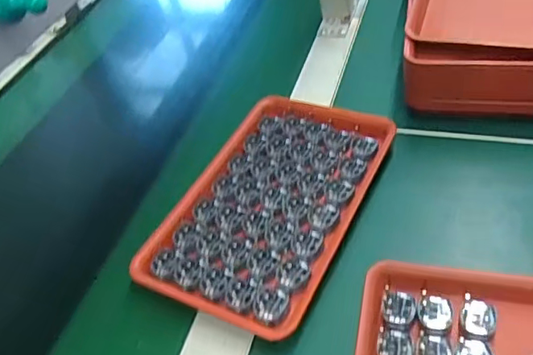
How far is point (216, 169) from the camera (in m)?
0.47
